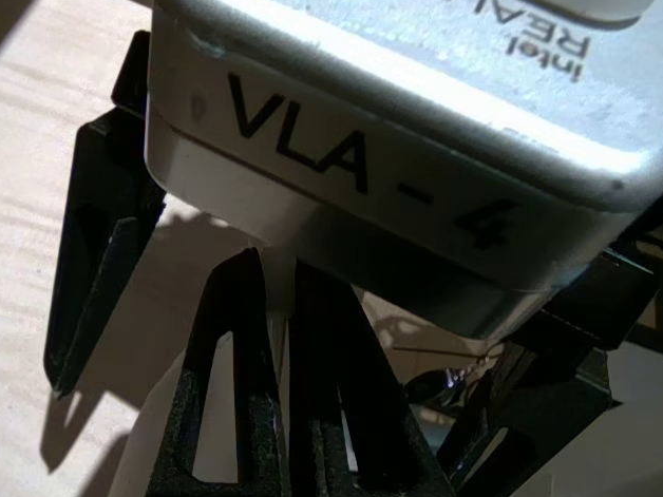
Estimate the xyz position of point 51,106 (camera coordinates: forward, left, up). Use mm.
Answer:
(302, 128, 66)

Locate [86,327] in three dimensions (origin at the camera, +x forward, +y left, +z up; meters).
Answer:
(0.161, 0.060, -0.019)

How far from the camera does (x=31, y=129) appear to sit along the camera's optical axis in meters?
0.29

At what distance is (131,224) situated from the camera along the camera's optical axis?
0.518 feet

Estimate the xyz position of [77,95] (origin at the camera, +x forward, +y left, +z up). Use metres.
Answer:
(0.311, 0.119, 0.072)

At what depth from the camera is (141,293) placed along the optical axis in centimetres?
27.3

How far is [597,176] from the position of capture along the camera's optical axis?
0.233 feet

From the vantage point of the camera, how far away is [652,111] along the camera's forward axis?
0.247 feet

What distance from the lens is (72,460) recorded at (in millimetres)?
230

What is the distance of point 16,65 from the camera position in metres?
0.31

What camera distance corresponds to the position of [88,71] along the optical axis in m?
0.32

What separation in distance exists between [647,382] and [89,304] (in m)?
0.46

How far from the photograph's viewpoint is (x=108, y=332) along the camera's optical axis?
0.26 meters
